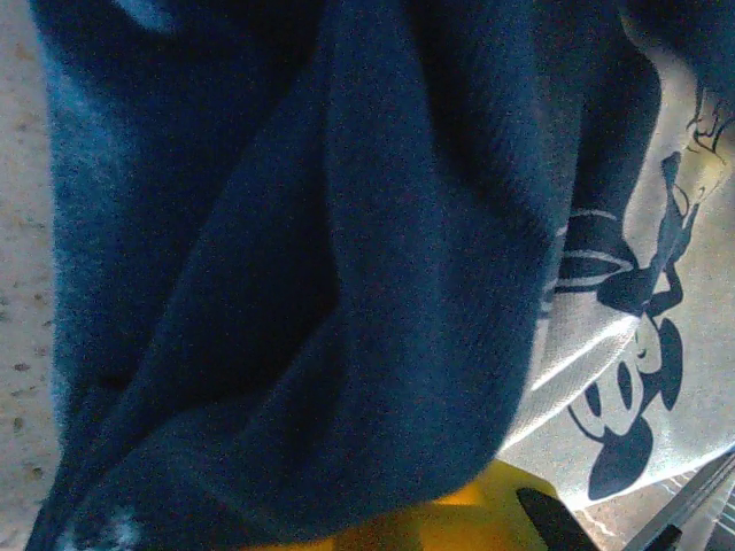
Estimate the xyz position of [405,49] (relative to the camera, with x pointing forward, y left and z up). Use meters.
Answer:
(0.061, -0.005, 0.031)

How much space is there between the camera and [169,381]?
0.071m

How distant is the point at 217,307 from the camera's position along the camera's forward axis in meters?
0.073

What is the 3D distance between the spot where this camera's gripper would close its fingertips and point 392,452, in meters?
0.038

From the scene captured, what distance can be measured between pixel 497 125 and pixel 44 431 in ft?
0.277

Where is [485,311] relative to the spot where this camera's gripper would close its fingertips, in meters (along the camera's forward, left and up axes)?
(-0.029, -0.016, 0.029)

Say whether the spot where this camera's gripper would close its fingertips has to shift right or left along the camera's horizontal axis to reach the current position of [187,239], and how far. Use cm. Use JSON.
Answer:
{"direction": "left", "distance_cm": 3.2}

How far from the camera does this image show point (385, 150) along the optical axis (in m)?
0.060

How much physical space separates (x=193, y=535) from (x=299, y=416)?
0.72 inches

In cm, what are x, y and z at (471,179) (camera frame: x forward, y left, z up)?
(6.7, -1.6, 1.4)

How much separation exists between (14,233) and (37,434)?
0.033 meters

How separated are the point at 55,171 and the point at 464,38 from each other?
59 millimetres

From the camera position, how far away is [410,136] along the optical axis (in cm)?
6.0

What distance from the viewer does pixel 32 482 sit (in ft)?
0.238

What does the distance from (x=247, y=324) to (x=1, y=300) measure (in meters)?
0.034

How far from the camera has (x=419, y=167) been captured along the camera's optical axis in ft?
0.198

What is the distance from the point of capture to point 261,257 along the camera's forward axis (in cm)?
7.4

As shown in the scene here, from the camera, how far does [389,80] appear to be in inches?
2.38

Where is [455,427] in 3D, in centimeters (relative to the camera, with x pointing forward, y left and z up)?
(6.0, -1.2, -2.1)

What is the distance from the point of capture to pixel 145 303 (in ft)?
0.240
